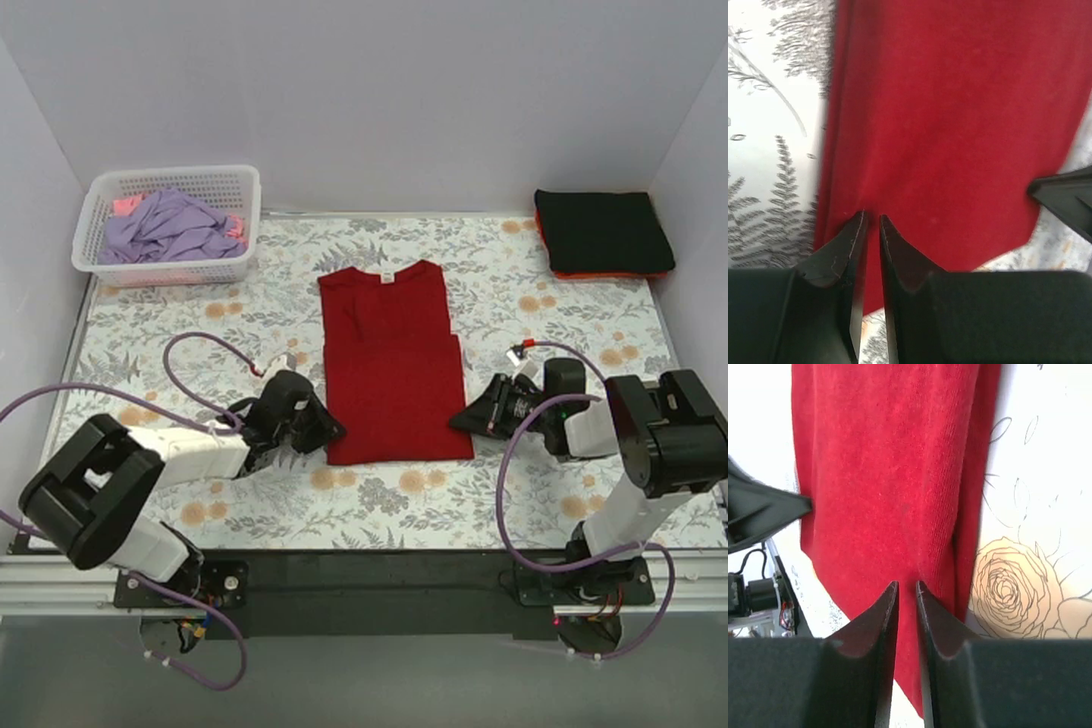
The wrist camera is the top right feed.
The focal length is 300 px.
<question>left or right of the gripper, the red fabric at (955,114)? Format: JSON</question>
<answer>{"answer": "right"}</answer>
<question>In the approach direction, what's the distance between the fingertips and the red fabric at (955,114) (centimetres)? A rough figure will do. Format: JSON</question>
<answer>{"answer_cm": 6}</answer>
